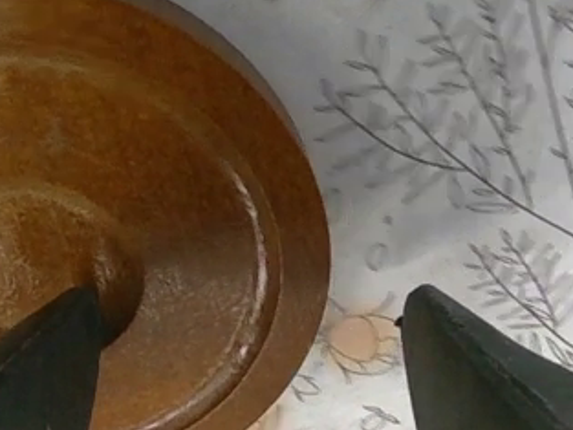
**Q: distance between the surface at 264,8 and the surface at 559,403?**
8 cm.

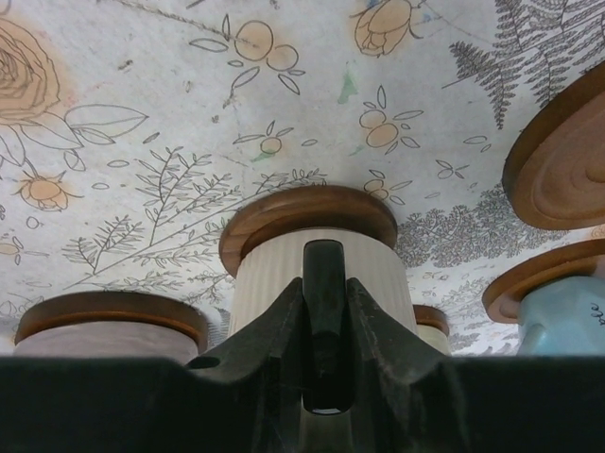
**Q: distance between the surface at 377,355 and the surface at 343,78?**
10 cm.

